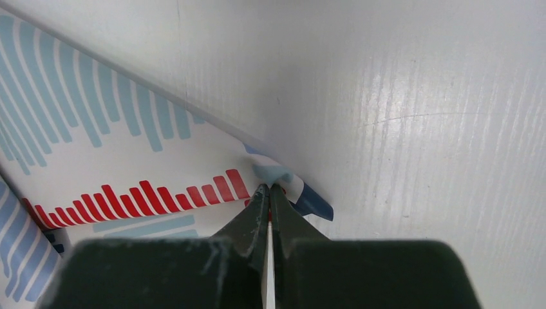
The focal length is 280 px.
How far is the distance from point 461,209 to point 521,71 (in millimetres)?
68

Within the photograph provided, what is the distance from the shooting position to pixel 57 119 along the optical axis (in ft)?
0.48

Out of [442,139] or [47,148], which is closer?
[442,139]

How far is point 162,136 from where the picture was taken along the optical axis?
148 millimetres

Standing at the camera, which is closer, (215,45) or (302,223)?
(302,223)

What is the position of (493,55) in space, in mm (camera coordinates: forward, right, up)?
(116, 93, 43)

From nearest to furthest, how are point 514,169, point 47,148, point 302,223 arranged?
point 302,223
point 514,169
point 47,148

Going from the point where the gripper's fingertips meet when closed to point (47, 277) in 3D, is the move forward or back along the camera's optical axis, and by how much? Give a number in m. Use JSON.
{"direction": "forward", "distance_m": 0.028}

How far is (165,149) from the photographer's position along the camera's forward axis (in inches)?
5.91

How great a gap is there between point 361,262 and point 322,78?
11.1 centimetres

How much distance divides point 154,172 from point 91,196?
0.04 m

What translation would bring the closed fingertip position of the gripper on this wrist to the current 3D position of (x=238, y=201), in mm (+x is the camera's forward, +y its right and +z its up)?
(6, -18, -7)

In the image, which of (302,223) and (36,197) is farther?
(36,197)

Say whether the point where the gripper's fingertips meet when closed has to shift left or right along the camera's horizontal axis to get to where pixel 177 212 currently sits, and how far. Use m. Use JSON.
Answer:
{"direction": "left", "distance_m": 0.055}

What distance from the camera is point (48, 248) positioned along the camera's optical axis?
17.6cm

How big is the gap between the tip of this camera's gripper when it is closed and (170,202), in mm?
59

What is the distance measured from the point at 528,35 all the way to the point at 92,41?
199 mm

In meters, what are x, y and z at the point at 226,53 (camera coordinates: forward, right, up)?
(0.134, -0.022, 0.050)

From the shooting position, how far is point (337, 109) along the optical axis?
134 mm

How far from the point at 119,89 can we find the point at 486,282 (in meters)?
0.22

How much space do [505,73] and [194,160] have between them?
0.15 m

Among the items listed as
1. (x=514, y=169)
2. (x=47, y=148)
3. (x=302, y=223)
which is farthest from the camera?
(x=47, y=148)

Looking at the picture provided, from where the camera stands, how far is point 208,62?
136mm

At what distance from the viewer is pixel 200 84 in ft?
0.46

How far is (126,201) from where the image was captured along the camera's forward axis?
6.40 inches

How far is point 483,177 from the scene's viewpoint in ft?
0.44

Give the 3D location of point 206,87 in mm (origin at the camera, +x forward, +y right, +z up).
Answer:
(141, -34, 35)
